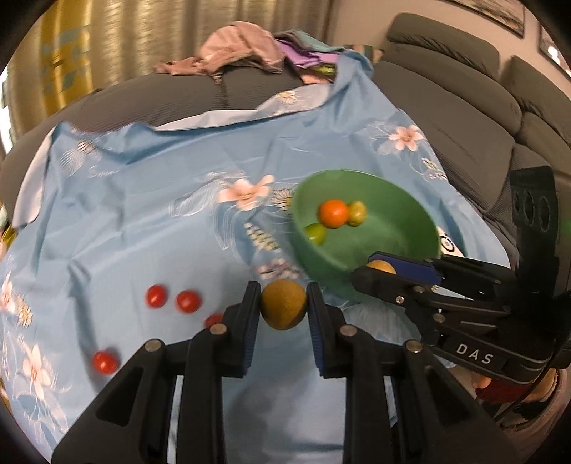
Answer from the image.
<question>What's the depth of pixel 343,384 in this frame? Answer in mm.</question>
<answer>183 mm</answer>
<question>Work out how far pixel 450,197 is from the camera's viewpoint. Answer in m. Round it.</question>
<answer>0.45 m</answer>
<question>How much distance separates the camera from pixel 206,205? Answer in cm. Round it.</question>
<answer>32 cm</answer>
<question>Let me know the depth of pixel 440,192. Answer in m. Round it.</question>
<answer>0.46 m</answer>
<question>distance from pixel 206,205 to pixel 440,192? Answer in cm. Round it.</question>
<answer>55 cm</answer>
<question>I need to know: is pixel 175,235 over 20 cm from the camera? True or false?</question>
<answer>True</answer>
